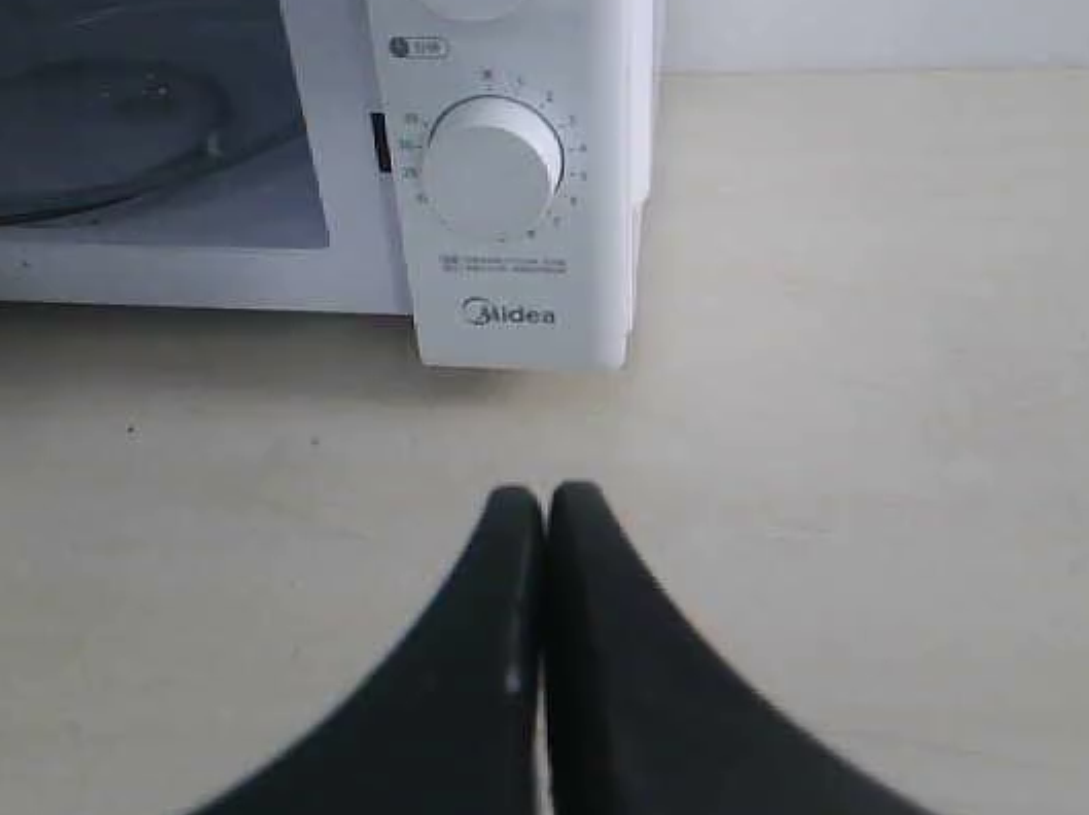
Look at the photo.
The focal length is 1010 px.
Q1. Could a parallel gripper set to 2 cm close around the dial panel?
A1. Nope

